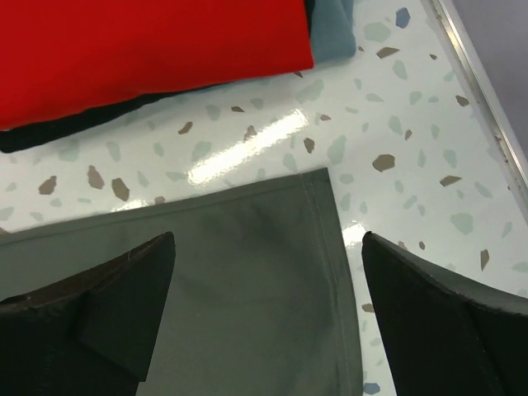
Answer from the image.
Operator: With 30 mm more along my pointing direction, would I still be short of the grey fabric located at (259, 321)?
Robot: no
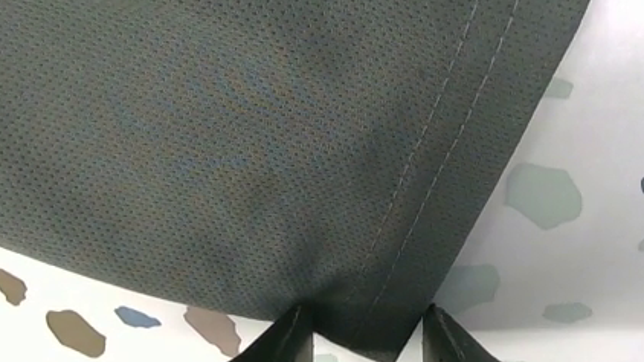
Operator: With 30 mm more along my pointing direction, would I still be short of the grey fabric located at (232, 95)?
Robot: no
